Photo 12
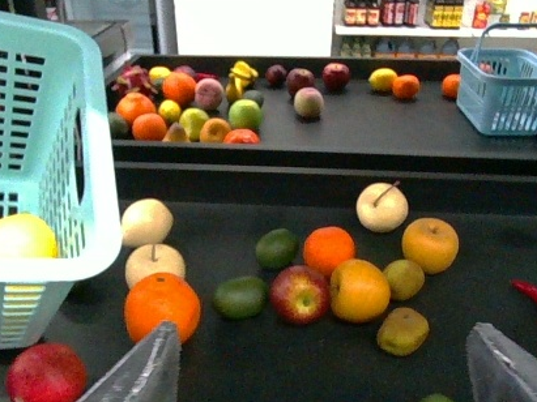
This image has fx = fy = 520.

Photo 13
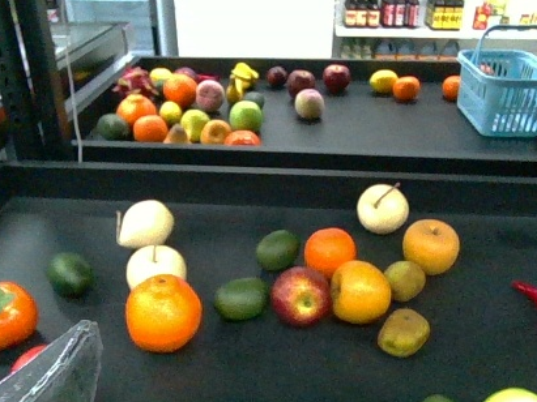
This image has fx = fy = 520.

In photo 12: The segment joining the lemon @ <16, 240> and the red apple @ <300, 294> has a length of 0.355 m.
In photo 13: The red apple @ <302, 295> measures 0.078 m across.
